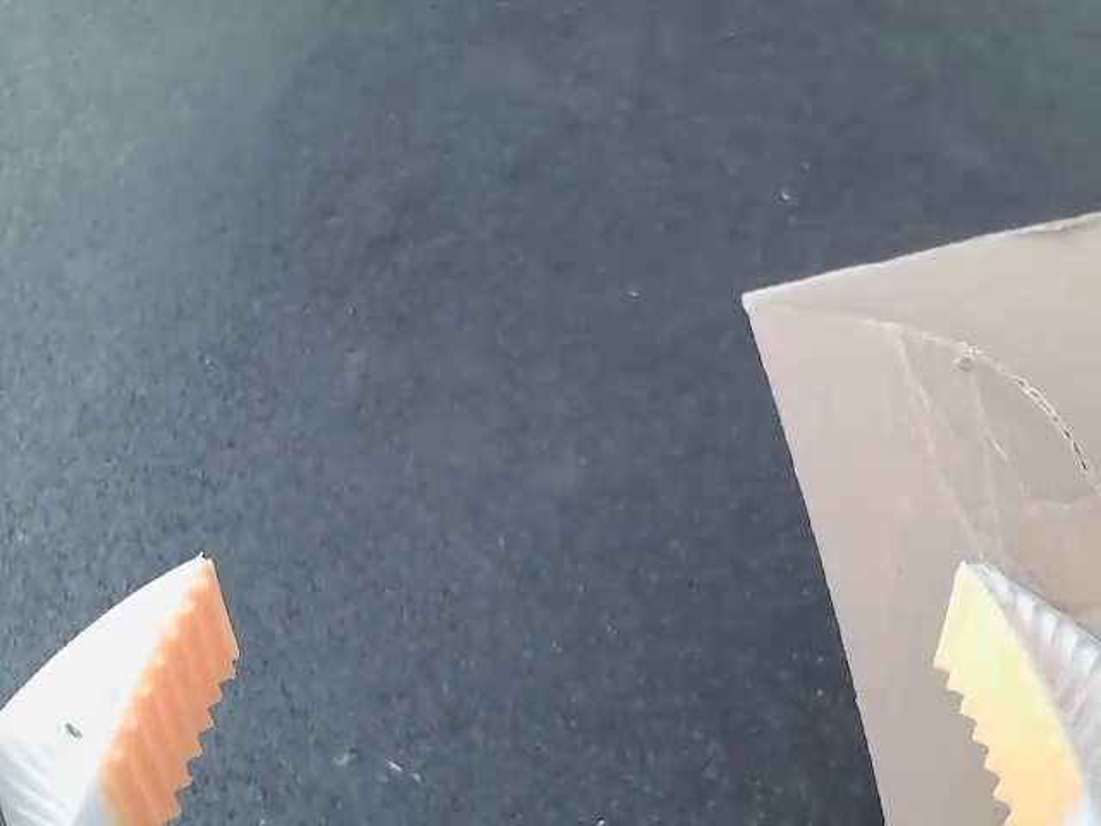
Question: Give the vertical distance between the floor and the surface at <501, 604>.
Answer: 0.0 centimetres

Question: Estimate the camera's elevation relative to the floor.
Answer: 27.9 centimetres

